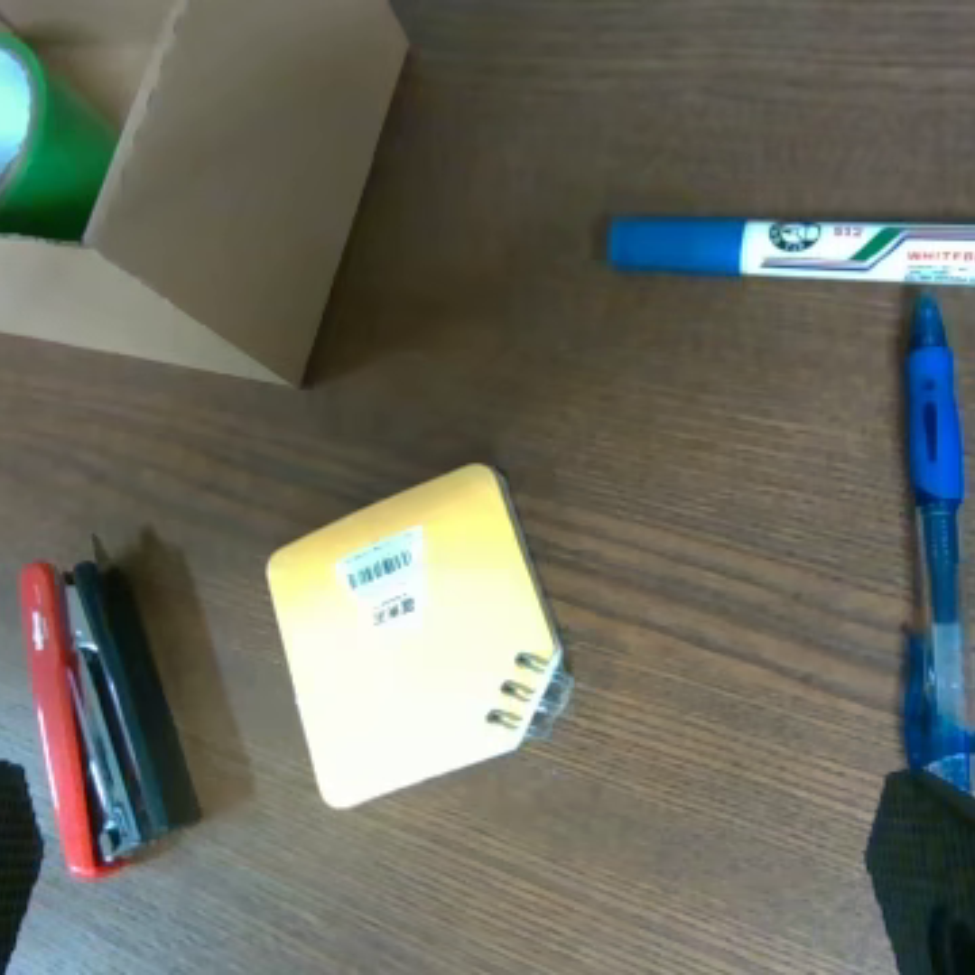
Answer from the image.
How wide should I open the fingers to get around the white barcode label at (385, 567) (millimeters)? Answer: I'd estimate 22 mm.
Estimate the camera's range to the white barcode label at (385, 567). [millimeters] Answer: The camera is 258 mm from the white barcode label at (385, 567).
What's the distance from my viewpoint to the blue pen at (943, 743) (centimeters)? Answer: The blue pen at (943, 743) sits about 20.8 cm away.
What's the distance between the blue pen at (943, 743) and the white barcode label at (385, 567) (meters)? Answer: Looks like 0.151 m.
